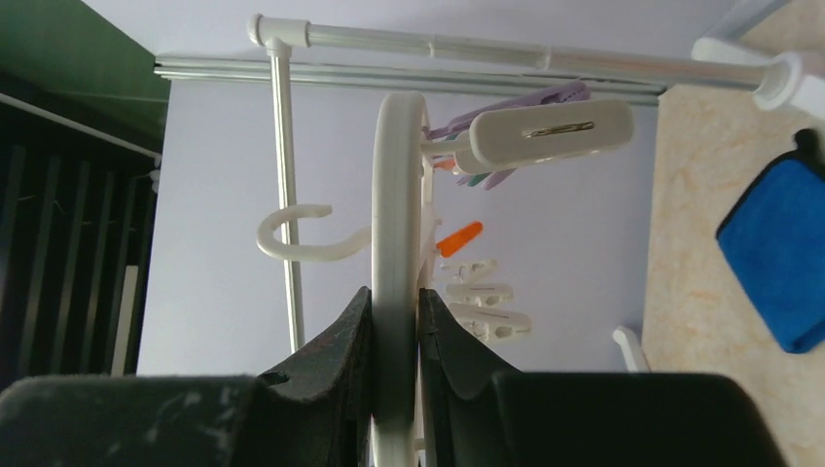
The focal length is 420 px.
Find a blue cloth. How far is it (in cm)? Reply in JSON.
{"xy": [771, 231], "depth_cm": 41.5}
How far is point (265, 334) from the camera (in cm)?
80.1
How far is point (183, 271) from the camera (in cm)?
82.0
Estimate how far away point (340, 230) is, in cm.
78.8
